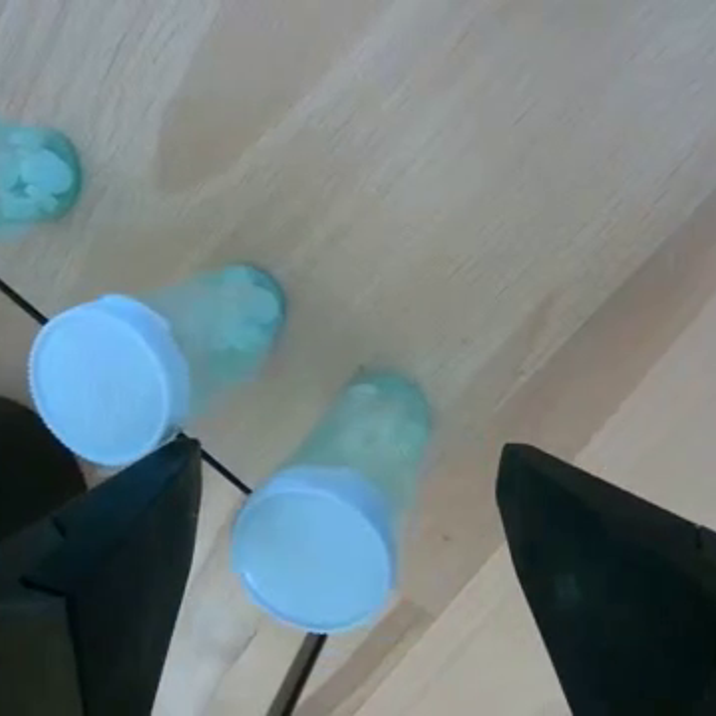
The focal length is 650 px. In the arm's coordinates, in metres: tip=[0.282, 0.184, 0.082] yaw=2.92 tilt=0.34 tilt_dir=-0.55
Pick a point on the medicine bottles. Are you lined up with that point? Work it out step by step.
Medicine bottles: pixel (319, 522)
Where the gripper would land: (353, 476)
Gap right in the picture ≈ -0.001 m
Gap up in the picture ≈ 0.000 m
Picture right, in the arm's axes = (cos(yaw), sin(yaw)) = (cos(2.92), sin(2.92)) = (-0.976, 0.220)
Picture up, in the arm's axes = (-sin(yaw), cos(yaw)) = (-0.220, -0.976)
Move = gap right × picture right + gap up × picture up = -0.001 × (-0.976, 0.220) + 0.000 × (-0.220, -0.976) = (0.001, 0.000) m
Goal = tip + move = (0.282, 0.184) + (0.001, 0.000) = (0.283, 0.184) m
Length of the move = √(0.001² + 0.000²) = 0.001 m
Lined up (within 0.02 m)? 0.001 < 0.02, so yes
